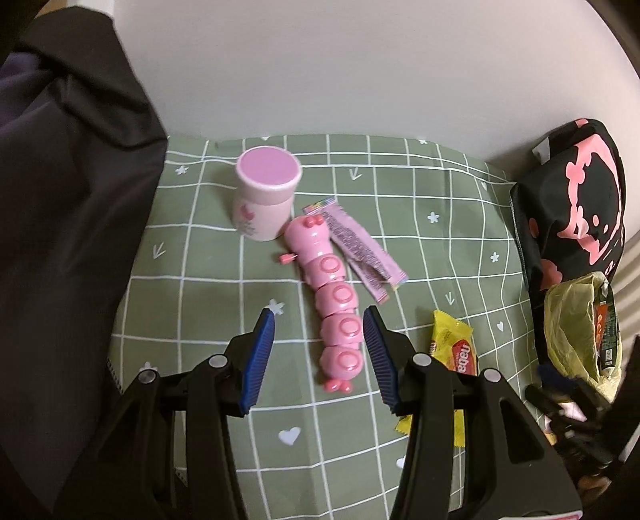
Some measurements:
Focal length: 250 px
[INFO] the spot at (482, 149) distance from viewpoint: 26.8 cm
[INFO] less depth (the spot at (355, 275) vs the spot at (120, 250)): The spot at (120, 250)
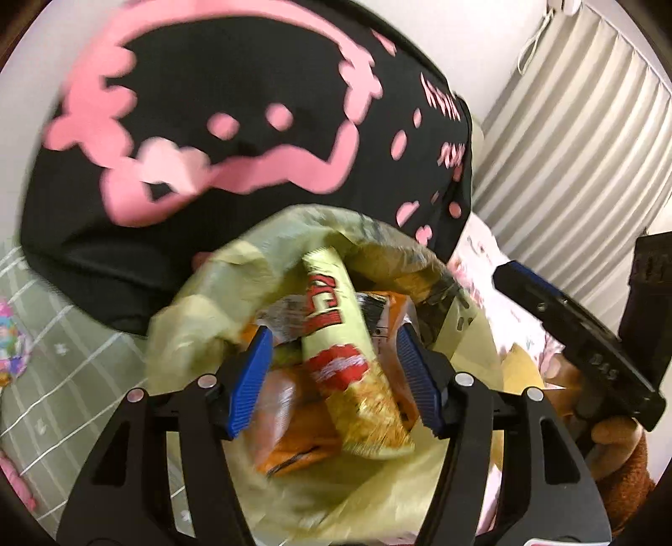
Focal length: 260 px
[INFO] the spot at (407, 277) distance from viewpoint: 20.8 cm
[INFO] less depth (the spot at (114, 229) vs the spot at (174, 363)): The spot at (174, 363)
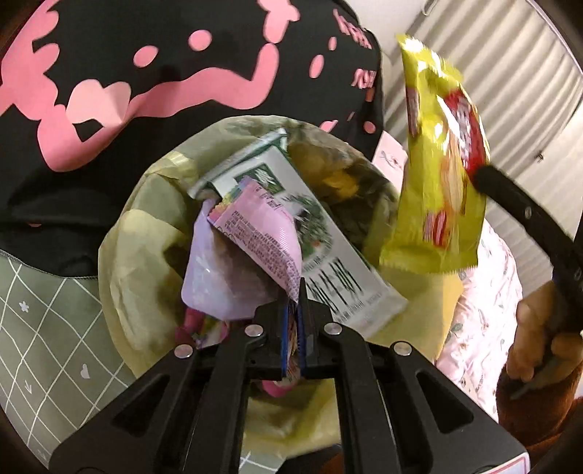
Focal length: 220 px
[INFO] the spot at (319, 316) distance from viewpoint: 8.7 cm
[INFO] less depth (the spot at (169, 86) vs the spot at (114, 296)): The spot at (114, 296)
